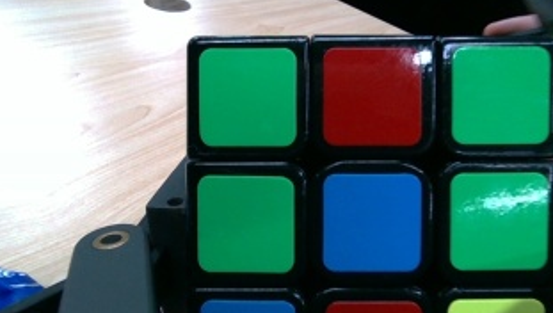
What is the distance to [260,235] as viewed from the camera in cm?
7.1

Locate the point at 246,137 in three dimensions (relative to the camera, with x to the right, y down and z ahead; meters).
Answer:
(-0.005, -0.003, 0.070)

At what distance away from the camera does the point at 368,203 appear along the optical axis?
68 mm

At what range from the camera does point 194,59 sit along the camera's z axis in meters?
0.071

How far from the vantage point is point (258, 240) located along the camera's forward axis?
0.233ft

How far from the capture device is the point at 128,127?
25.9 cm

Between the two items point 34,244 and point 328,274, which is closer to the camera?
point 328,274

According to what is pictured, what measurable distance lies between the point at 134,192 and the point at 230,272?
6.27 inches

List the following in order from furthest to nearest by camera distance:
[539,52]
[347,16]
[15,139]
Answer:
[347,16], [15,139], [539,52]

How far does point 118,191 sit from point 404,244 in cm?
18.3

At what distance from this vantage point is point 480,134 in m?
0.065

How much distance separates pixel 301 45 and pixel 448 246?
0.045 metres

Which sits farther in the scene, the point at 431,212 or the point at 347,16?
the point at 347,16

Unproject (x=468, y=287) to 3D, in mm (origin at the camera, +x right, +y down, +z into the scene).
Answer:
(34, 23, 66)

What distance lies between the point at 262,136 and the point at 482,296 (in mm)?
49

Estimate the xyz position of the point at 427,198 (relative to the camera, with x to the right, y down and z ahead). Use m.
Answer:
(0.027, 0.007, 0.067)

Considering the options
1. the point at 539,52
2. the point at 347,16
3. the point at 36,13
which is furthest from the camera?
the point at 347,16

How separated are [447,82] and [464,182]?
1.8cm

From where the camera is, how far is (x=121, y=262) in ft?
0.225

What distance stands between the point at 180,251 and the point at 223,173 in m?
0.021

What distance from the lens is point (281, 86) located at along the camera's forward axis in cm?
6.9

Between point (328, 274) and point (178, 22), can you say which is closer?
point (328, 274)

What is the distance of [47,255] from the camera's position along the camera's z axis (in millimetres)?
179
